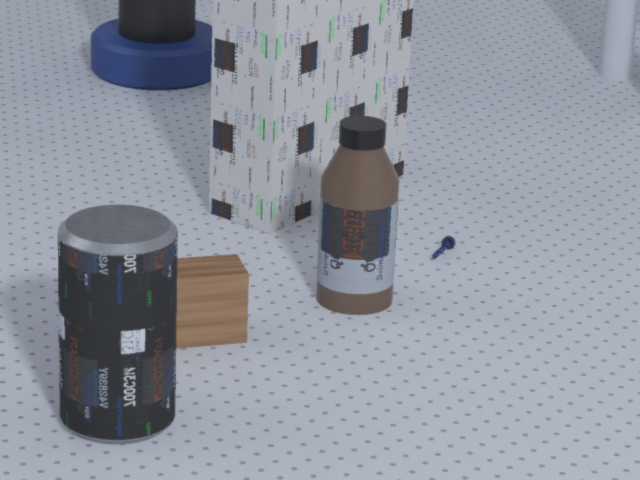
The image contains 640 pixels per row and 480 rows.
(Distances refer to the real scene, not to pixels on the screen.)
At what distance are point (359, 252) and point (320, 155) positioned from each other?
17.7 centimetres

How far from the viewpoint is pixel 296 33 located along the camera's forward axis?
1411mm

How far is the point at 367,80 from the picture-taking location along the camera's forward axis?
4.904 feet

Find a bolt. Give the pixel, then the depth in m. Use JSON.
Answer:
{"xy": [445, 244], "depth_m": 1.428}

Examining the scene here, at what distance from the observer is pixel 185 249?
1418 mm

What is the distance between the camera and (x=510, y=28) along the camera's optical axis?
6.380 feet

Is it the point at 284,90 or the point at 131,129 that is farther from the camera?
the point at 131,129

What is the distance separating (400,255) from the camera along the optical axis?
1423 millimetres

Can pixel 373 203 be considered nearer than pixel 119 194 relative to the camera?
Yes

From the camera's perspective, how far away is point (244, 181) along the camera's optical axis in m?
1.449

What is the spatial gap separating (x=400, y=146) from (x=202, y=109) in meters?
0.214

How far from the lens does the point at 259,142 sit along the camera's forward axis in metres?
1.430

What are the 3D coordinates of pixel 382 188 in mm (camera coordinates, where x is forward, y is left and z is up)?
(1300, -39, 33)

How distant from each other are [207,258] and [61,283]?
0.557 feet

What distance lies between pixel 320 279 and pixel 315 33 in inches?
7.61

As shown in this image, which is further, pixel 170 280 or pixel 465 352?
pixel 465 352

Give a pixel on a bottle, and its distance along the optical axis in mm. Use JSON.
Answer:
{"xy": [358, 221], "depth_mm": 1303}

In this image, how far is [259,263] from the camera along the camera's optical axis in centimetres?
140.1

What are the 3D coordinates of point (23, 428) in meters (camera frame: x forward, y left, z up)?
(1.168, 0.168, -0.107)
